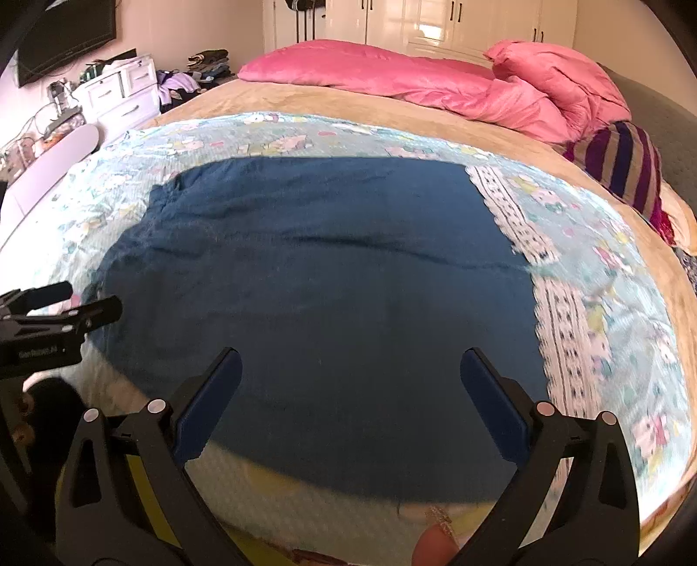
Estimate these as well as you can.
Let me know the depth of point (x=366, y=199). Use inches. Roughly is fine. Just the number.

12

How do point (x=465, y=418) and point (x=291, y=58) compare, which is closer to the camera?

point (x=465, y=418)

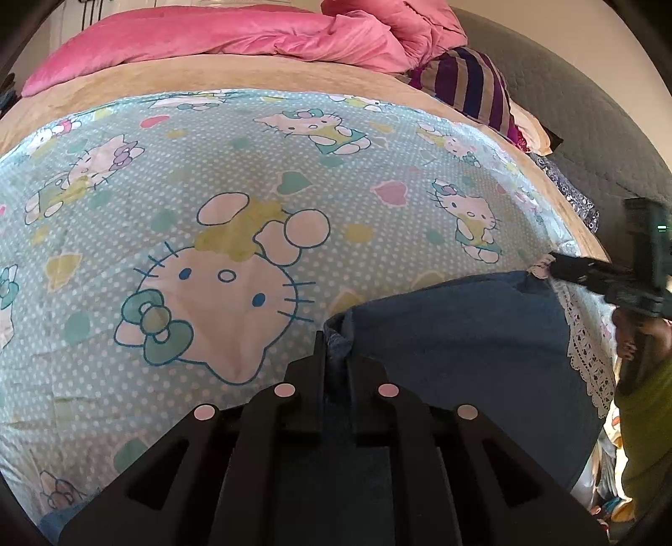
Let me know the depth of point (x=379, y=172). Use inches. Roughly is fine. Just the number.

9

How do point (x=465, y=269) and point (x=456, y=163) compare, which is closer to the camera?

point (x=465, y=269)

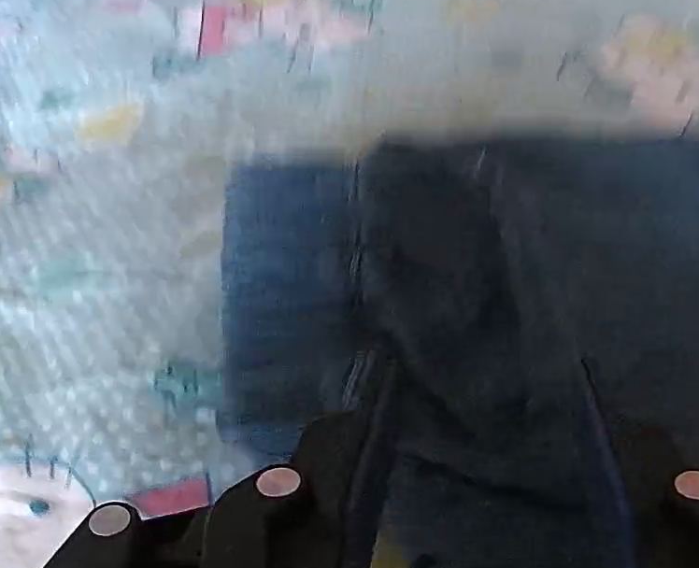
Let me know the depth of point (x=232, y=423). Use inches. Roughly is fine. Just the number.

7

How do point (x=21, y=199) and point (x=165, y=424) compare, which is closer to the camera?

point (x=165, y=424)

